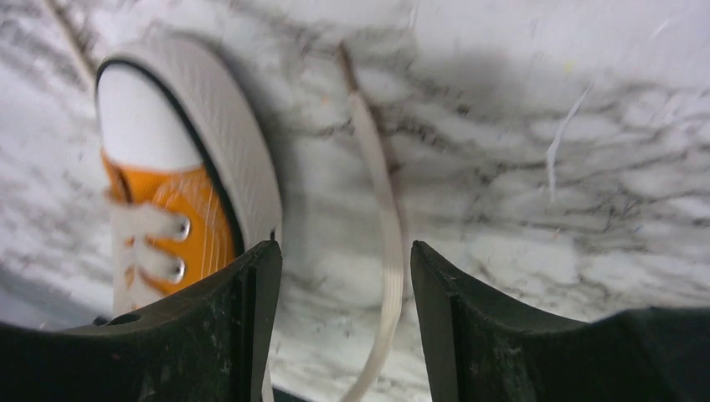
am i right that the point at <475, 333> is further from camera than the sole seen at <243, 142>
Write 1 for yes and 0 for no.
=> 0
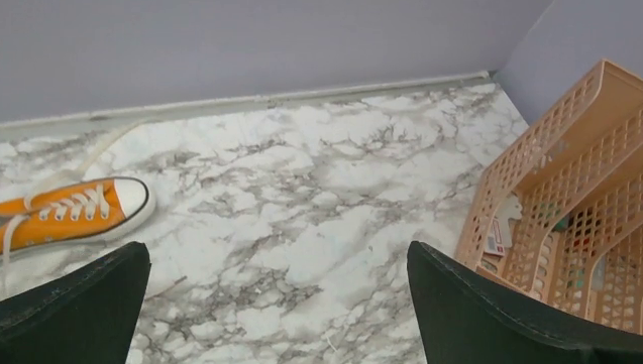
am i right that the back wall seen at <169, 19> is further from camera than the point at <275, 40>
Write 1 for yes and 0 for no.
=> 0
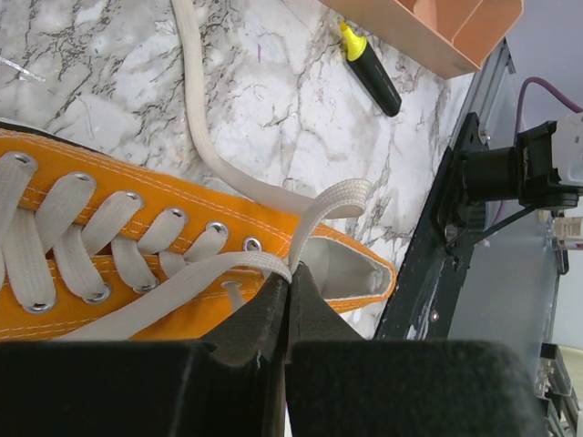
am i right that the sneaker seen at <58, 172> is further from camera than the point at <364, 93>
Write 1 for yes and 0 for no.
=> 0
